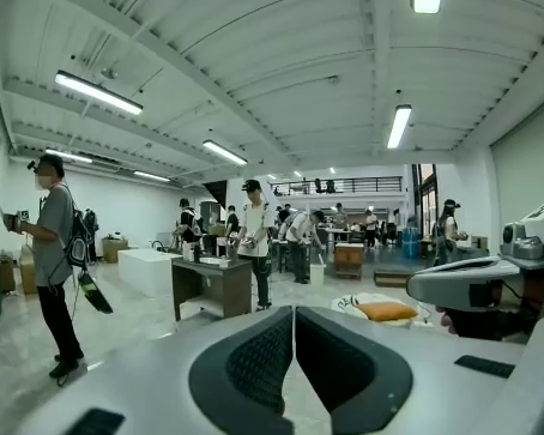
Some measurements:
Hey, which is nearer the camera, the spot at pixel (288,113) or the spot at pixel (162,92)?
the spot at pixel (162,92)
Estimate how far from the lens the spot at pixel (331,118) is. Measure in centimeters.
263 centimeters
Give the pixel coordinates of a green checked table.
I don't see any green checked table in this image.
